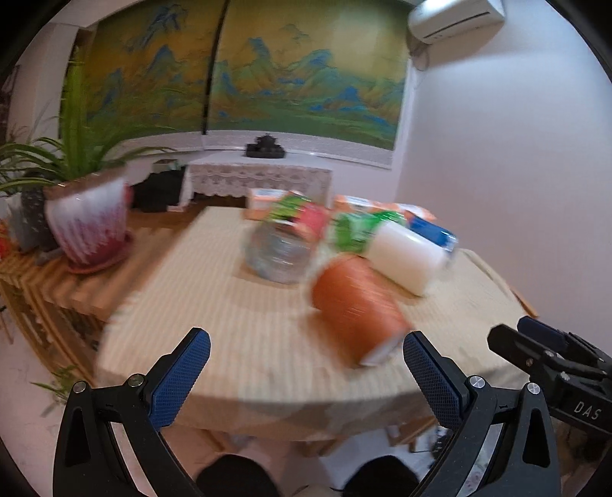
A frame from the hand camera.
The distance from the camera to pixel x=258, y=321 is 22.4 centimetres.
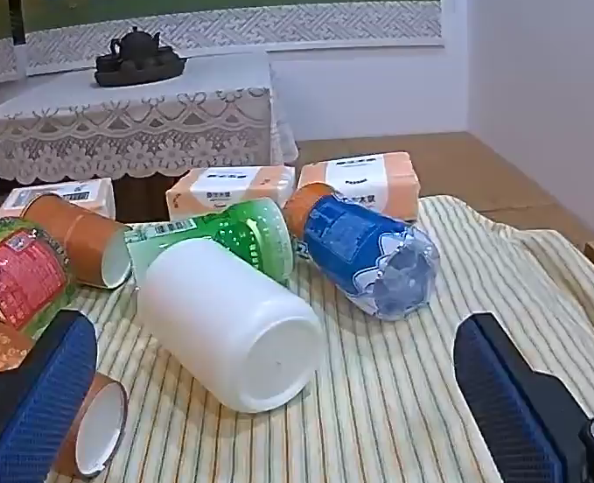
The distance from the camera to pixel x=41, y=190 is 51.5 centimetres.
